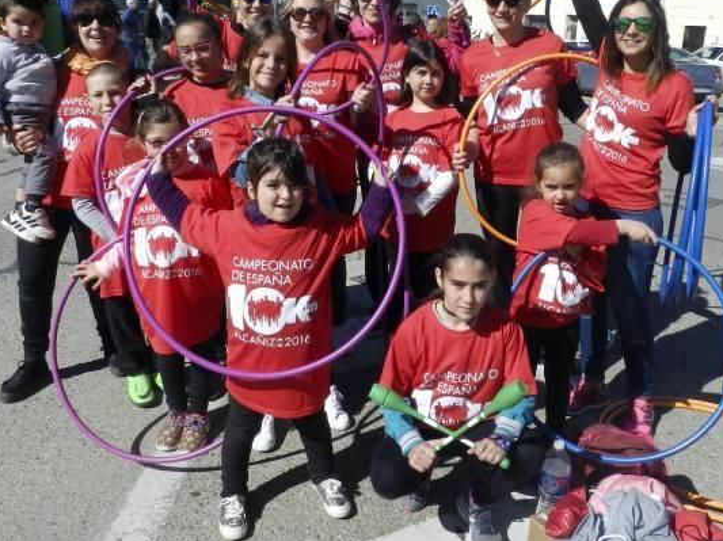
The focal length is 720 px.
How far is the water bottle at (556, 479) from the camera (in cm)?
305.3
